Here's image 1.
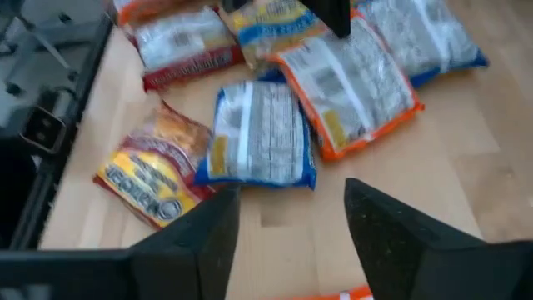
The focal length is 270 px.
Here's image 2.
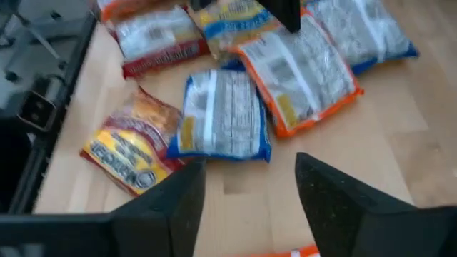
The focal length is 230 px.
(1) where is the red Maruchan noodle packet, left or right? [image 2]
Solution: left
